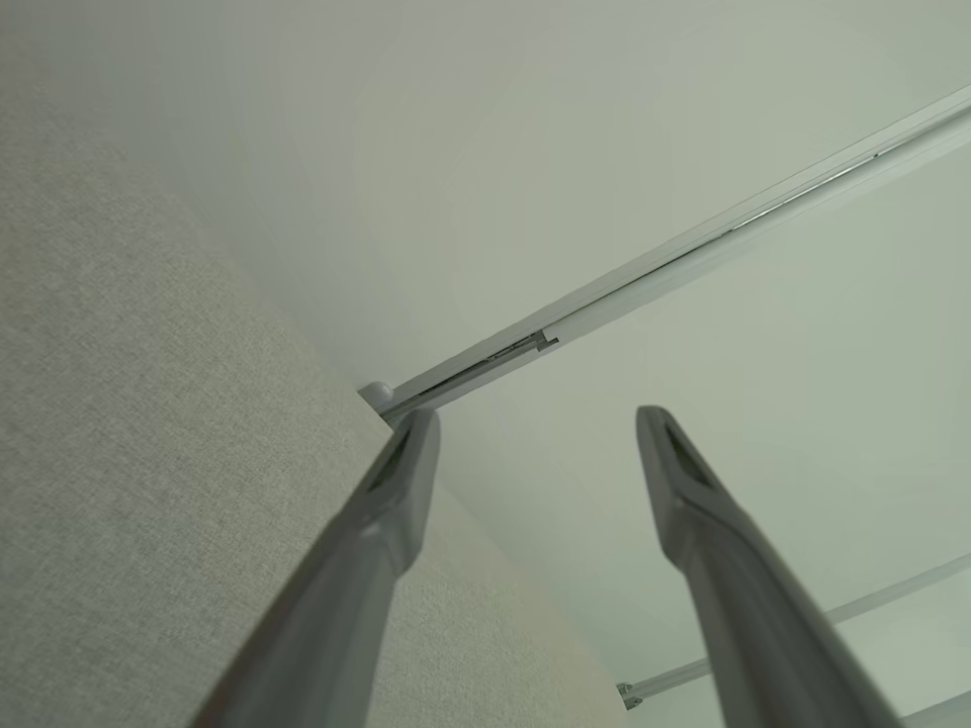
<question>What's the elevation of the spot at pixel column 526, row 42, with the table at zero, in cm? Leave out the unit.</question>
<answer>30.0</answer>
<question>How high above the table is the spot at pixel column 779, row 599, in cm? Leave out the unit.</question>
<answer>19.6</answer>
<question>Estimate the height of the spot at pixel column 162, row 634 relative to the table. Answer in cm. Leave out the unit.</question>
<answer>0.0</answer>
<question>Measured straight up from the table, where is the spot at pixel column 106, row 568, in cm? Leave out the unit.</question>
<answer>0.0</answer>
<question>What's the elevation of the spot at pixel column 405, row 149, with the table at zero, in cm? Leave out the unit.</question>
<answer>11.5</answer>
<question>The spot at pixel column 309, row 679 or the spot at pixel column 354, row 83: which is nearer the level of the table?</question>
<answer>spot at pixel column 354, row 83</answer>
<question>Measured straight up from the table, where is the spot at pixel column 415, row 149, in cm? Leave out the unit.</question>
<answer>12.6</answer>
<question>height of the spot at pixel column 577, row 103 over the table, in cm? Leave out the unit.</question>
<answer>32.4</answer>
